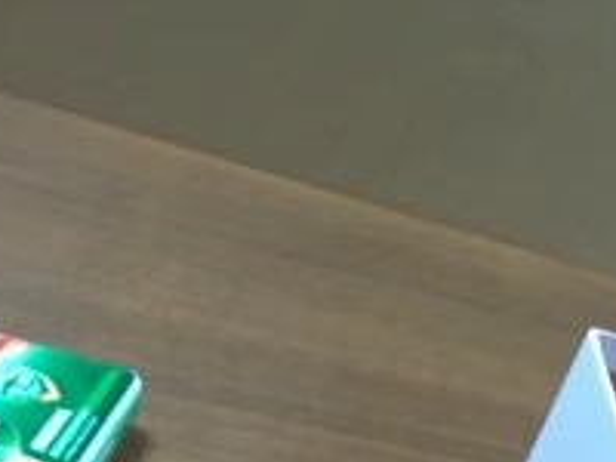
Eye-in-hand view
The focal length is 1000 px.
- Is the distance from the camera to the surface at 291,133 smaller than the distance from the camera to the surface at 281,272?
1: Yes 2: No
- 2
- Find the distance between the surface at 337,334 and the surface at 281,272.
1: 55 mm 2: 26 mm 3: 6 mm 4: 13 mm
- 1
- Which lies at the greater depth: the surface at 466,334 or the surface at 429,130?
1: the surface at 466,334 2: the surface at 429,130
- 2
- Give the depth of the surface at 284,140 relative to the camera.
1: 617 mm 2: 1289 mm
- 1
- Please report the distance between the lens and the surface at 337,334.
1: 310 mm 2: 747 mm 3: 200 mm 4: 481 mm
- 4
